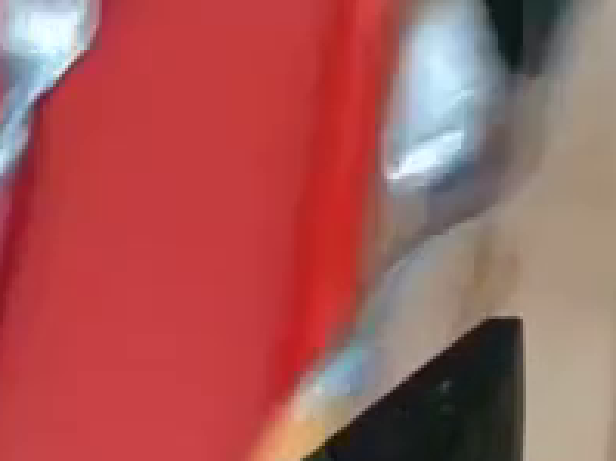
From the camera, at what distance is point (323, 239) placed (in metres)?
0.294

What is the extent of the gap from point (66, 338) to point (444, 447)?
235mm

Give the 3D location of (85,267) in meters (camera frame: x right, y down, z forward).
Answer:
(-0.058, 0.010, 0.303)

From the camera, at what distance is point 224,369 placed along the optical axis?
288 millimetres

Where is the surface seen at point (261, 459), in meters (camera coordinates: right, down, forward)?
(-0.010, 0.060, 0.277)

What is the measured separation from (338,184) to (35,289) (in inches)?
3.38

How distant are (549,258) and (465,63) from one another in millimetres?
130

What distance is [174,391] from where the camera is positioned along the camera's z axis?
288 mm

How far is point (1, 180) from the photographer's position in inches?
12.12

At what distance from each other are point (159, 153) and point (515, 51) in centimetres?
16.1

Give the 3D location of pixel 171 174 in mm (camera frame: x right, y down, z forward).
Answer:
(-36, -16, 308)

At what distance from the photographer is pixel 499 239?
0.954ft

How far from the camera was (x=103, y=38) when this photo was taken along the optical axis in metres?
0.324

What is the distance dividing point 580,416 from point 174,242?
0.124 meters

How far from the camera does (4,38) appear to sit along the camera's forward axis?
0.325 metres

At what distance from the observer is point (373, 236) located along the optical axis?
0.293m

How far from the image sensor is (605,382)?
27.4cm

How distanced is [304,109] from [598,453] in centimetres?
13.2
